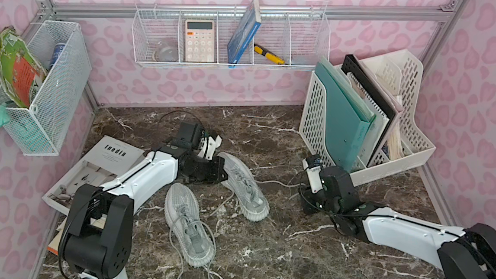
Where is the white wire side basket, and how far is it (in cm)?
(42, 129), 74.5 cm
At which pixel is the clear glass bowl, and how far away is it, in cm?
(165, 54), 95.8 cm
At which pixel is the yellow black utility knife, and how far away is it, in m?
(272, 56), 0.993 m
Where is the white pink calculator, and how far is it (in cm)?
(199, 35), 96.4 cm
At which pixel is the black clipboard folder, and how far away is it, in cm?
(351, 65), 91.0 cm
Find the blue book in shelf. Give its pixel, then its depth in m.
(247, 27), 0.892 m
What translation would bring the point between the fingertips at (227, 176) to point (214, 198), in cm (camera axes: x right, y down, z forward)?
-3.9, 7.4, 6.0
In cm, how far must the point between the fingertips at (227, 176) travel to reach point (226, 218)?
12.5
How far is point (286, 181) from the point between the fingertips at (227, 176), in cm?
20.9
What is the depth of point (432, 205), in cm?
96.8
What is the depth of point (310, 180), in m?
0.828
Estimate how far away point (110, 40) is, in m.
1.066
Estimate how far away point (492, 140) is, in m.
0.872
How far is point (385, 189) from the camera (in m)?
0.999
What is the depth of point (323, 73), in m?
0.887
